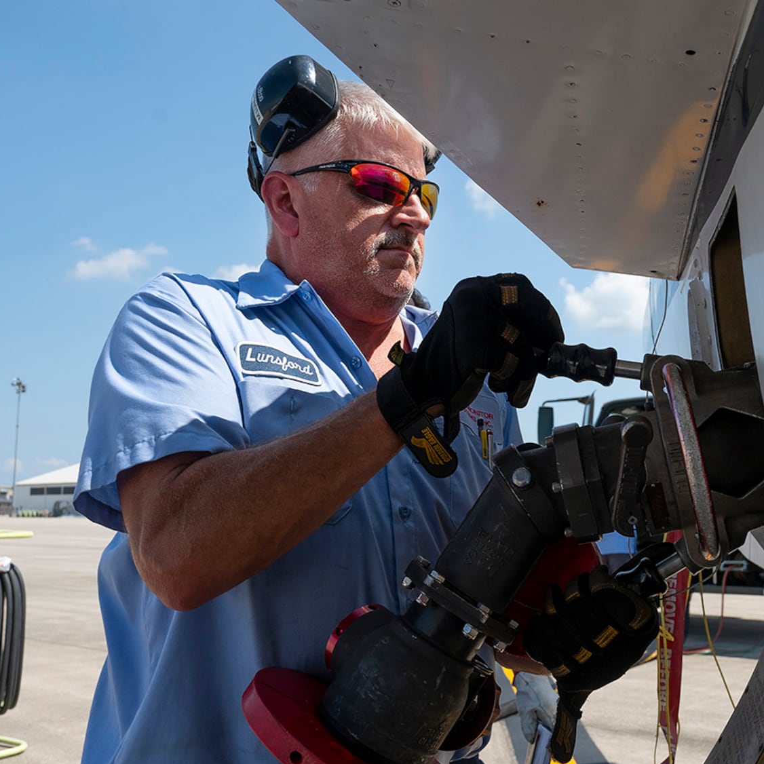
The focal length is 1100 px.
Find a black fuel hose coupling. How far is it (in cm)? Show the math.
Position in the image: (444, 624)
Edge pixels: (359, 754), (551, 452)
Apparent size = sqrt((551 - 359)^2 + (754 - 452)^2) = 358 px
Actual size ≈ 29.0 cm
Depth = focal length * actual size / apparent size = 1100 * 29.0 / 358 = 89.1 cm
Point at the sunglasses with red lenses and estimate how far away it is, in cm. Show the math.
Position in the image: (382, 182)
Edge pixels: (290, 172), (438, 197)
Apparent size = sqrt((438 - 290)^2 + (197 - 172)^2) = 150 px
Actual size ≈ 16.6 cm
Depth = focal length * actual size / apparent size = 1100 * 16.6 / 150 = 121.7 cm
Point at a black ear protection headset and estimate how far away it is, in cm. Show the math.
Position in the image: (292, 112)
Edge pixels: (252, 136), (336, 86)
Apparent size = sqrt((336 - 252)^2 + (136 - 86)^2) = 98 px
Actual size ≈ 10.8 cm
Depth = focal length * actual size / apparent size = 1100 * 10.8 / 98 = 121.2 cm
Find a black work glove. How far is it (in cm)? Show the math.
Position in the image: (465, 360)
Edge pixels: (400, 434), (535, 289)
Apparent size = sqrt((535 - 400)^2 + (434 - 289)^2) = 198 px
Actual size ≈ 16.6 cm
Depth = focal length * actual size / apparent size = 1100 * 16.6 / 198 = 92.2 cm
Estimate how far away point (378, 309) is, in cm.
126.1
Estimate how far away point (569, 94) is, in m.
0.89
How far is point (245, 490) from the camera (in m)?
0.94
